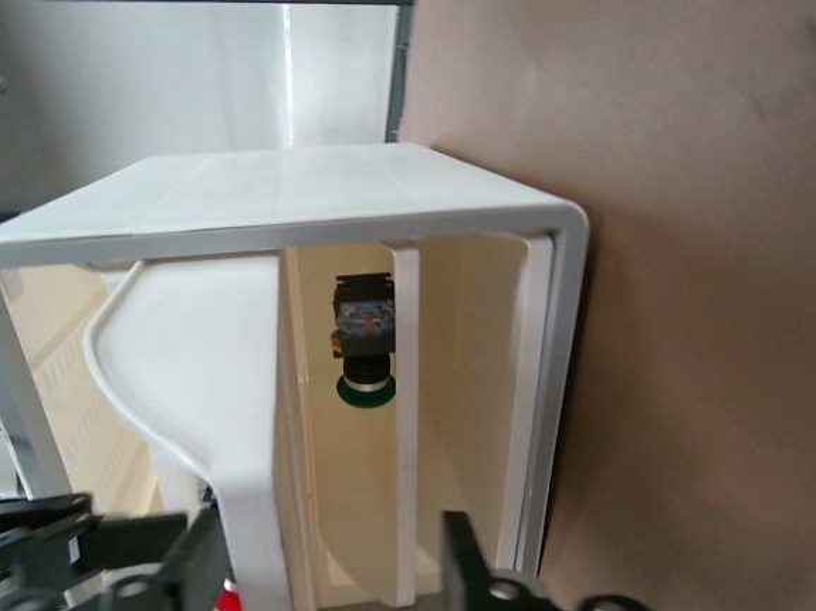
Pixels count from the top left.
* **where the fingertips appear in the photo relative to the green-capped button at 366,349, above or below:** Below.
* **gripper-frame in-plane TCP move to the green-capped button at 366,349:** Right 1 cm / up 5 cm.
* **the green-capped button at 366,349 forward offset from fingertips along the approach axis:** 16 cm.
